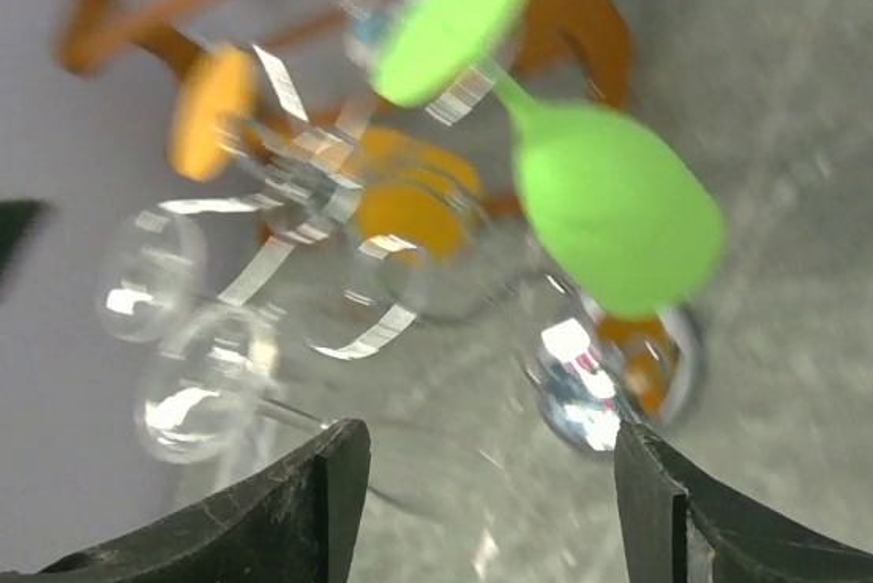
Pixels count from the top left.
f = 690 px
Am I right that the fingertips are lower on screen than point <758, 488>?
nope

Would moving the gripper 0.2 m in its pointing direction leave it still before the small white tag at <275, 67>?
yep

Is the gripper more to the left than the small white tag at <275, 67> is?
nope

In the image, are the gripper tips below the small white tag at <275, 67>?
yep

